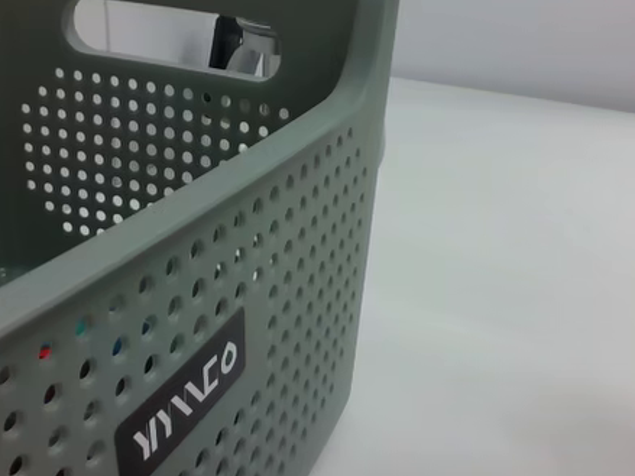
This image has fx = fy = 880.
If you measured straight from the surface at x=569, y=475 to the surface at x=399, y=65 with a ruler, what would you get?
634mm

Quick check: how far is the surface at x=362, y=384 from the surface at x=285, y=230?
178mm

Distance of the surface at x=399, y=65 from camera < 400mm? Return a boolean.
false

Is it the case that the surface at x=285, y=230 lies farther from the camera than the surface at x=384, y=171? Return a boolean.
false

camera distance: the surface at x=569, y=475 less than the surface at x=350, y=84? Return a boolean.
false

So how far away from us is the surface at x=38, y=188 in this picture?
446mm

Give me the depth of the surface at x=362, y=384.
411mm

